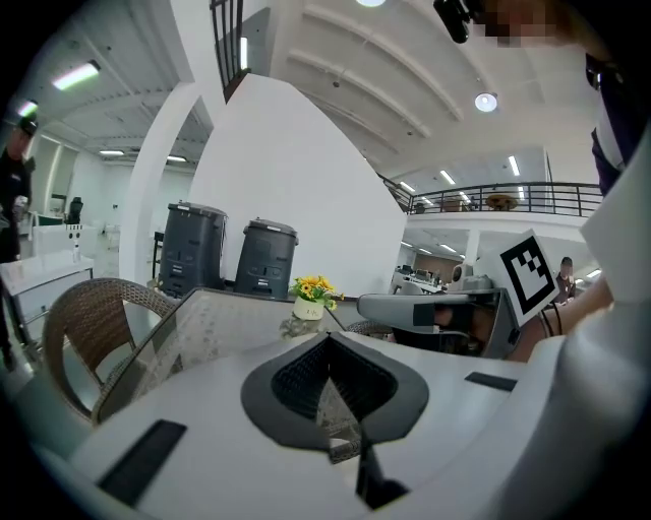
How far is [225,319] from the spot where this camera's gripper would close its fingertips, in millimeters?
464

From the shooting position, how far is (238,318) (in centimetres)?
44.5

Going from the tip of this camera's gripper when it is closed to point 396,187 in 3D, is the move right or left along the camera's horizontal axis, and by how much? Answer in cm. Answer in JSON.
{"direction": "right", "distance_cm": 236.9}

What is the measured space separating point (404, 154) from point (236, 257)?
7148mm

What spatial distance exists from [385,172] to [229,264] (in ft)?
24.519

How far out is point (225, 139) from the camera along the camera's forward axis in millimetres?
1569

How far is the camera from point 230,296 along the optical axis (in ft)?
1.858

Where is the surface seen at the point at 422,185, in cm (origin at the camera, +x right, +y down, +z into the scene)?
(465.1, -358.1, 630.2)

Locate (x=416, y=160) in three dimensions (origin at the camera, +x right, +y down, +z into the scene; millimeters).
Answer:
(3498, -3825, 4862)

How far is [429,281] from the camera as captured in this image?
22.789 feet

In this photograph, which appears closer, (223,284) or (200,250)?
(200,250)

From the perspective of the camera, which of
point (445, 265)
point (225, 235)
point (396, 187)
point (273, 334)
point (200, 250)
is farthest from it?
point (445, 265)

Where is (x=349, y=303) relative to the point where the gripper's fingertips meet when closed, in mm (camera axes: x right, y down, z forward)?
(431, 788, 2735)

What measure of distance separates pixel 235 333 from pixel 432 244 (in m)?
7.870

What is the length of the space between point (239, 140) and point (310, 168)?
43.54 inches

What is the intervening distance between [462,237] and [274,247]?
6.108 m

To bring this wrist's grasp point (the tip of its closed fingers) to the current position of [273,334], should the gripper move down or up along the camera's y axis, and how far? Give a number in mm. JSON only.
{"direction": "down", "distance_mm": 177}

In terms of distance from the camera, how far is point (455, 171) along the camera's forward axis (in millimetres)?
4510

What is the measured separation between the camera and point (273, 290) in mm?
1545

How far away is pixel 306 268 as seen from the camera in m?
2.387

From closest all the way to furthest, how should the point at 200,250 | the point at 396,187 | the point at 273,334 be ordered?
the point at 273,334
the point at 200,250
the point at 396,187

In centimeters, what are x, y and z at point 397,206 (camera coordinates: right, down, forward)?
(145.2, -108.0, 289.9)

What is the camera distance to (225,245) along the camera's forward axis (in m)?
1.670

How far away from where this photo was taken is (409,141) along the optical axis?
4.807m

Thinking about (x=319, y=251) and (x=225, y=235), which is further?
(x=319, y=251)

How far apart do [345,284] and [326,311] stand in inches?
82.29

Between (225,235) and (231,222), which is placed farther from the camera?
(231,222)
